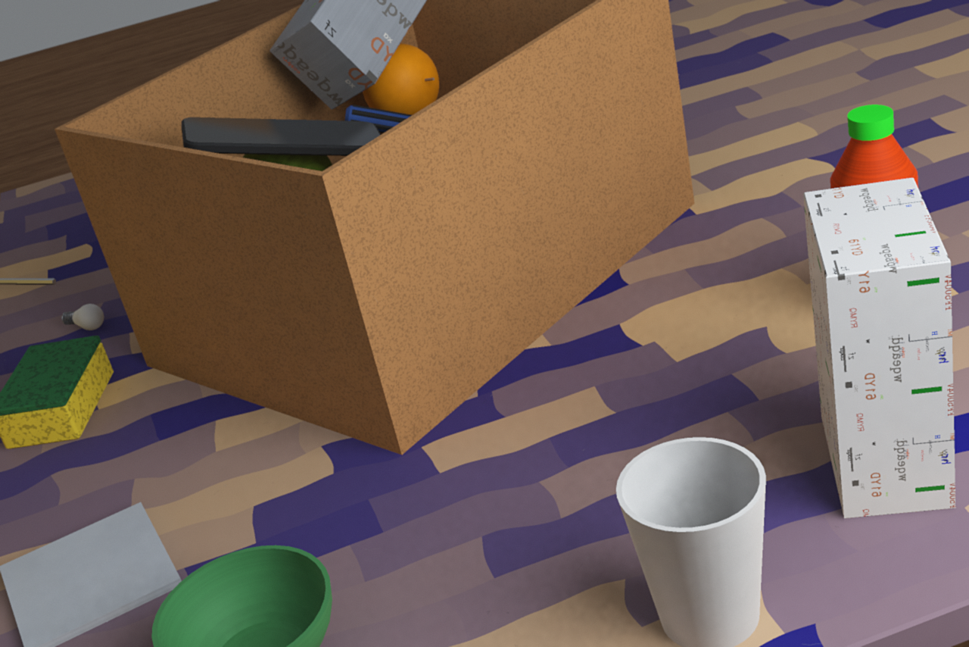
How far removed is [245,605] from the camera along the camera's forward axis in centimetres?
80.3

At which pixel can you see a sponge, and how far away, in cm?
(53,392), 103.0 cm

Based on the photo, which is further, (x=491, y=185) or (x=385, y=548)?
(x=491, y=185)

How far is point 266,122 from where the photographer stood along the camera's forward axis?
3.372ft

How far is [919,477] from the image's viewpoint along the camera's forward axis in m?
0.762

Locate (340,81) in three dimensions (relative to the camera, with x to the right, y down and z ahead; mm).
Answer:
(-123, -207, 1119)

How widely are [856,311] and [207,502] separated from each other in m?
0.473

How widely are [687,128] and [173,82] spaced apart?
51.9cm

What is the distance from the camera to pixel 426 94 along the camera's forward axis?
1.171 meters

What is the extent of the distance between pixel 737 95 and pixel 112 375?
0.692 metres

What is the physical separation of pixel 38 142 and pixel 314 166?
11.437 ft

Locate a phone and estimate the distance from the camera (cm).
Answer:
(276, 135), 99.5 cm

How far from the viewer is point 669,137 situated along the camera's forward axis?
112.0 cm

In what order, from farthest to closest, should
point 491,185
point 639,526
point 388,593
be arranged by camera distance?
point 491,185 → point 388,593 → point 639,526

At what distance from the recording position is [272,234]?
889mm

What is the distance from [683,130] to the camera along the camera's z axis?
1135 mm

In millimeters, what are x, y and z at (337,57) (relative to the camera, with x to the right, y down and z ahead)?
(-123, -223, 1097)

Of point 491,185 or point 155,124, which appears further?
point 155,124

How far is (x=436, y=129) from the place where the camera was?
0.893 m
